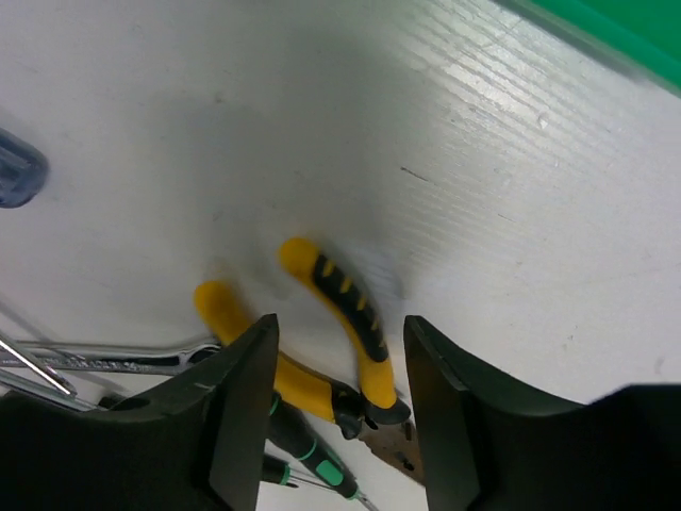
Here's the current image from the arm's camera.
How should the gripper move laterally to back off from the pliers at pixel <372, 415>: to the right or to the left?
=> left
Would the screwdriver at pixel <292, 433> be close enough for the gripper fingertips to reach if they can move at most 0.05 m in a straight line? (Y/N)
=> N
